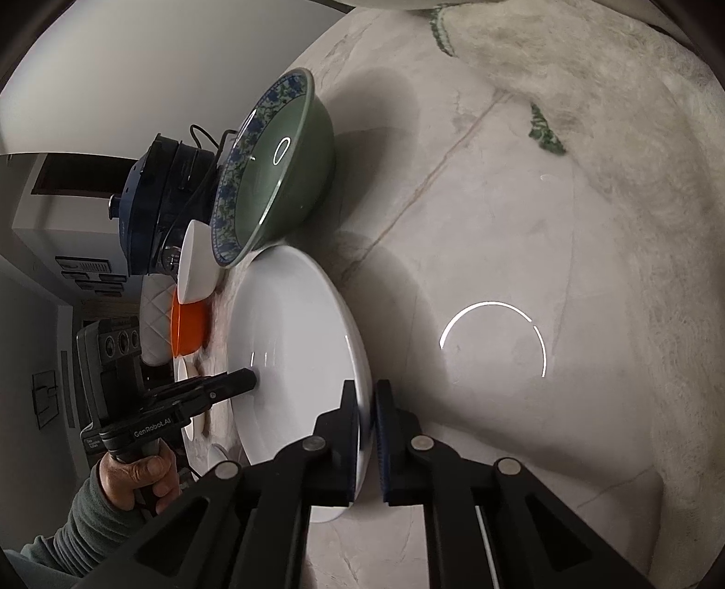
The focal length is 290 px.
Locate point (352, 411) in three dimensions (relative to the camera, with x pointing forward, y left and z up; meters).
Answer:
(0.095, 0.003, -0.042)

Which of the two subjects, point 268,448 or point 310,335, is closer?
point 310,335

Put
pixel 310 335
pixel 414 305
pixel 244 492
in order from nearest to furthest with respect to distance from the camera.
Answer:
1. pixel 244 492
2. pixel 414 305
3. pixel 310 335

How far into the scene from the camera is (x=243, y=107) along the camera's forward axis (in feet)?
2.536

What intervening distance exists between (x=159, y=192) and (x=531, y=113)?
508mm

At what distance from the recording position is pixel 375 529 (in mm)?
122

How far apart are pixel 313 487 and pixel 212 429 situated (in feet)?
1.336

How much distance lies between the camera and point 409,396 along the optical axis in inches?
4.76

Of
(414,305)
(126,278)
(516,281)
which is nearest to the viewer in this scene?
(516,281)

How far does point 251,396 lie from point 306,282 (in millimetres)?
127

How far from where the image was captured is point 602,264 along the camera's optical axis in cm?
6.9

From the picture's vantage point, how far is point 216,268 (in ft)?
1.018

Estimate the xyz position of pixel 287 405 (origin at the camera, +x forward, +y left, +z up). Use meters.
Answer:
(0.186, 0.053, -0.078)

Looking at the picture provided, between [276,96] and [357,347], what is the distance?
20.2 centimetres

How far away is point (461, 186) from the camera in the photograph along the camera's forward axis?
0.112m

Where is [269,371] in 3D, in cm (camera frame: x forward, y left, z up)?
(20.8, 7.3, -5.9)

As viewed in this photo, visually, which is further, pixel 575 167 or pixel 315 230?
pixel 315 230

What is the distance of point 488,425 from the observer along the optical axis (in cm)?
9.2

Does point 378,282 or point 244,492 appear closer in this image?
point 244,492

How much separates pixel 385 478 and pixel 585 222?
0.104 m

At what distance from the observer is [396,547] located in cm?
11.0

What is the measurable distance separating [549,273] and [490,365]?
4.1 cm

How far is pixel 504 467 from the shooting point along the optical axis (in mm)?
60
